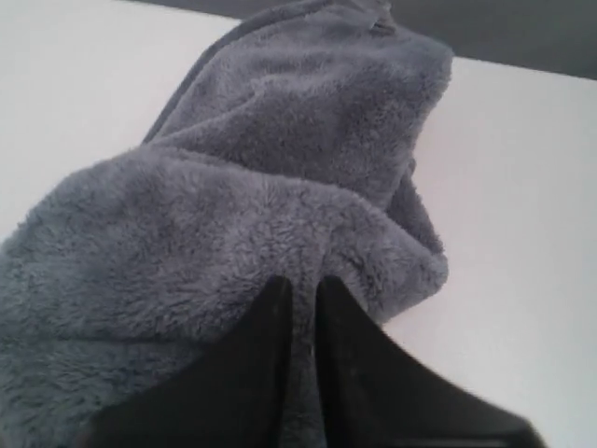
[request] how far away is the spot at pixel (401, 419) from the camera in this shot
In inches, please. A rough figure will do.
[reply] The spot at pixel (401, 419) sits about 2 in away.
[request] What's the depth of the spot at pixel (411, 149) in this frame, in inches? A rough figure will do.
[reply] 8 in, roughly.
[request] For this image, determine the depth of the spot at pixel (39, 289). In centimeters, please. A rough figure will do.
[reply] 15 cm or so.
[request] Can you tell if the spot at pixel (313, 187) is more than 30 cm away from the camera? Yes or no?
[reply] no
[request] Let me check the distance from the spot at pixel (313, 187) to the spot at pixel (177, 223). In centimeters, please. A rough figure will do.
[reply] Roughly 5 cm in a straight line.
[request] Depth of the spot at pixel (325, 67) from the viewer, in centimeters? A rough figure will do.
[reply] Somewhere near 23 cm.
